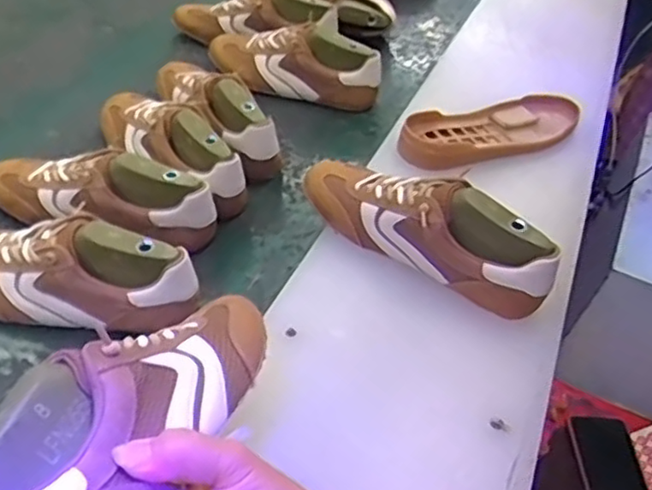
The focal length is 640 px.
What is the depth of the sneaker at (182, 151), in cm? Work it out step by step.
Opposite edges: (104, 101), (247, 196)
Actual size across the line of sight ~ 20.4 cm
Size in the image = sqrt((247 - 104)**2 + (196 - 101)**2) = 172 px
Distance from the camera = focal length * actual size / size in the image = 640 * 20.4 / 172 = 75.9 cm
